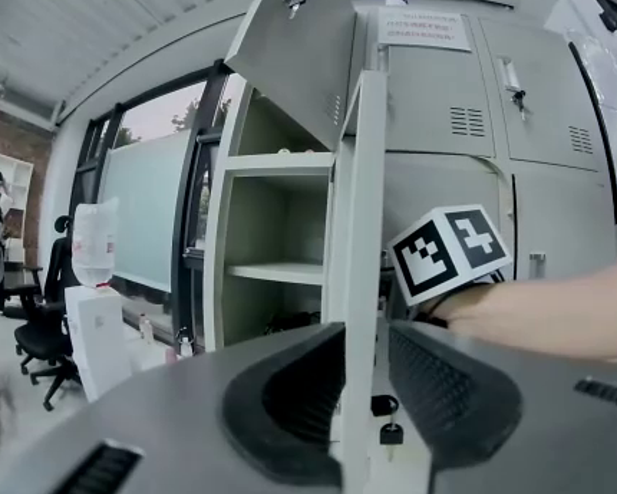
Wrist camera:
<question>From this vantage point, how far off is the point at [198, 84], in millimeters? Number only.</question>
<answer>1652</answer>
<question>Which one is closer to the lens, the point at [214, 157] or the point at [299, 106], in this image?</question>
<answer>point at [299, 106]</answer>
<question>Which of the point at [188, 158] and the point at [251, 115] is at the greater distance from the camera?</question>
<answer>point at [188, 158]</answer>
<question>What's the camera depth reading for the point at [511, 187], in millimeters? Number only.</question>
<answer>267</answer>
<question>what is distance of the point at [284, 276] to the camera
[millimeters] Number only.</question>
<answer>415</answer>
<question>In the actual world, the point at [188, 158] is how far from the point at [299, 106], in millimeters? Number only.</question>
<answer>1534</answer>
